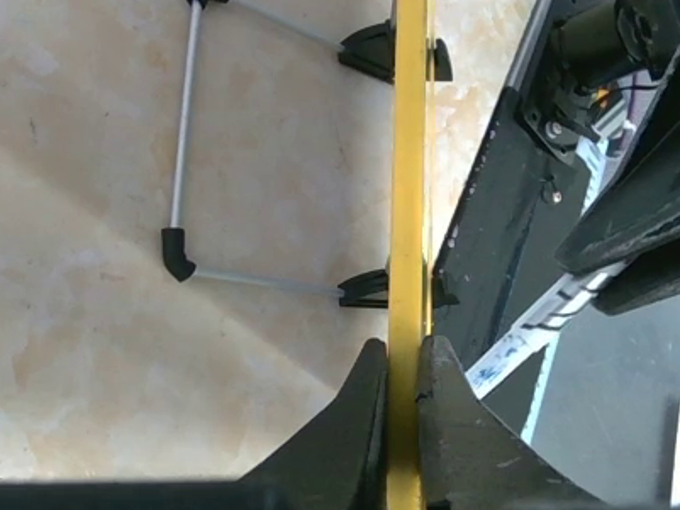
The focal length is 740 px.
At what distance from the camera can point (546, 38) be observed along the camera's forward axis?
581 millimetres

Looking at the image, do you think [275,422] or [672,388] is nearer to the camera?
[275,422]

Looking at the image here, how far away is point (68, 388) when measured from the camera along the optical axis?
314 mm

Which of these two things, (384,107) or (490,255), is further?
(490,255)

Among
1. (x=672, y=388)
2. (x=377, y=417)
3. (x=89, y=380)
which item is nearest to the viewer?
(x=377, y=417)

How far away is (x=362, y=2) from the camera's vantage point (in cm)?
46.0

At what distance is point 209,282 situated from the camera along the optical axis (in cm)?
36.4

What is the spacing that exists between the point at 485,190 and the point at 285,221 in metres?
0.17

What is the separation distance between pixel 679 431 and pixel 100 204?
0.52 meters

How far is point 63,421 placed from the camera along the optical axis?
1.021ft

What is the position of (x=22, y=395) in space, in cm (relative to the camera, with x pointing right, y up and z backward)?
(-12.5, -5.6, -30.3)

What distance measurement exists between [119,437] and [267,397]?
0.251ft

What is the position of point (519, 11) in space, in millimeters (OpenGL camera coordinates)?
(144, 195, -576)

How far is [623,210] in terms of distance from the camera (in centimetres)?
18.3

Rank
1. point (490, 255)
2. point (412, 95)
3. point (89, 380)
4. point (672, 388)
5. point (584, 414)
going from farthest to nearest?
point (672, 388)
point (584, 414)
point (490, 255)
point (89, 380)
point (412, 95)

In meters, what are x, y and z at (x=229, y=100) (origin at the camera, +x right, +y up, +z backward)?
(-0.056, 0.080, -0.386)

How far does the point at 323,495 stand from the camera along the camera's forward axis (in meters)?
0.07

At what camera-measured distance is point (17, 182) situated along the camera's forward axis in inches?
12.38

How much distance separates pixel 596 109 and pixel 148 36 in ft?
1.28

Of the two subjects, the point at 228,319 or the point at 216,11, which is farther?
the point at 216,11

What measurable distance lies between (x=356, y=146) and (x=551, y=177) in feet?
0.64

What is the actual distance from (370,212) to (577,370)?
8.82 inches

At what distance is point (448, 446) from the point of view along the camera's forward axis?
0.293 feet
